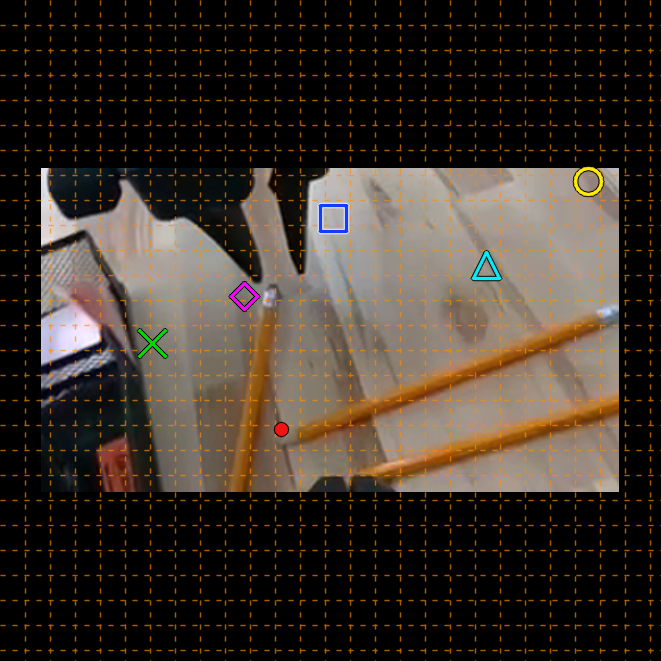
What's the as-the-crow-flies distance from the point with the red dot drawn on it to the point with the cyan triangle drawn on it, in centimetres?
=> 15.1 centimeters.
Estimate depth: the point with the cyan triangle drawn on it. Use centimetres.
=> 37.0 centimeters.
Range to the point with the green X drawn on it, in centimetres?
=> 38.1 centimeters.
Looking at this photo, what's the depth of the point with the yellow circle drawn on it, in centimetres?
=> 40.3 centimeters.
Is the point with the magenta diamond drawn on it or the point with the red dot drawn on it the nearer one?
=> The point with the red dot drawn on it.
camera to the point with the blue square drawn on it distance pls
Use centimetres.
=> 42.8 centimeters.
